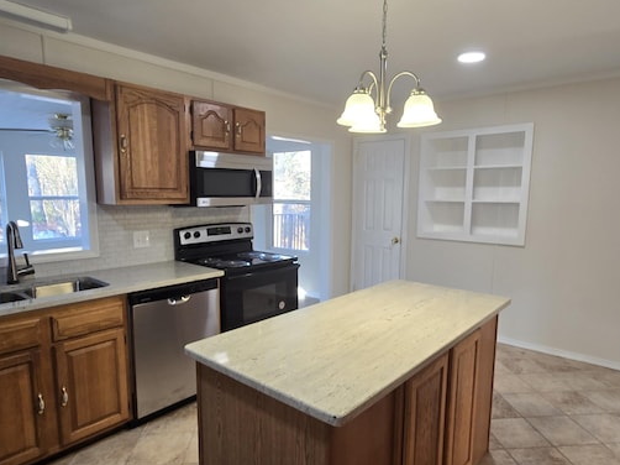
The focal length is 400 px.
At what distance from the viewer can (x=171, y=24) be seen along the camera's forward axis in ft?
7.97

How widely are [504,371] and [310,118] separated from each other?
310cm

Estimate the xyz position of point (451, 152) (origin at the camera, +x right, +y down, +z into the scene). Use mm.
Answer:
(1533, -856, 4340)

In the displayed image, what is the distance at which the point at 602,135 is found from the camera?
10.9 feet

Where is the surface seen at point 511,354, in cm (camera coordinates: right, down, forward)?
(190, 115, 368)

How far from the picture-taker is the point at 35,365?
2017 millimetres

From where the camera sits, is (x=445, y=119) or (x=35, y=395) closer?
(x=35, y=395)

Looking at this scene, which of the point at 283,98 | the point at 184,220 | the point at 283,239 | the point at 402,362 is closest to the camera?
the point at 402,362

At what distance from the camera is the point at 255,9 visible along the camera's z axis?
2.23 metres

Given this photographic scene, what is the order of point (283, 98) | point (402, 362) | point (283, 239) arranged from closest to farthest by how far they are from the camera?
point (402, 362)
point (283, 98)
point (283, 239)

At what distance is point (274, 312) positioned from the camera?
10.6ft

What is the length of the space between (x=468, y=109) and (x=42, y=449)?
4.30 metres

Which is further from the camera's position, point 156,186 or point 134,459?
point 156,186

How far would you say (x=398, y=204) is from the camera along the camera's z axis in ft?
15.1

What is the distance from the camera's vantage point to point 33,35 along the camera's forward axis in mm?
2451

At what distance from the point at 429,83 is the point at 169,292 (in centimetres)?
285

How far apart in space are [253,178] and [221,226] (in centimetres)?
53

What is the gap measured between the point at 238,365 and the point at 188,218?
7.43 ft

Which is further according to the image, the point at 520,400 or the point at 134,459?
the point at 520,400

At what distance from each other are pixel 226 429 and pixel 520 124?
3669 millimetres

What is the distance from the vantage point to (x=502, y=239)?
3.90 m

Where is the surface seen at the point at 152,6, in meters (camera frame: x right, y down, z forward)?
(-0.85, -1.21, 2.21)

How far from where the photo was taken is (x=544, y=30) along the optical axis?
2463 mm
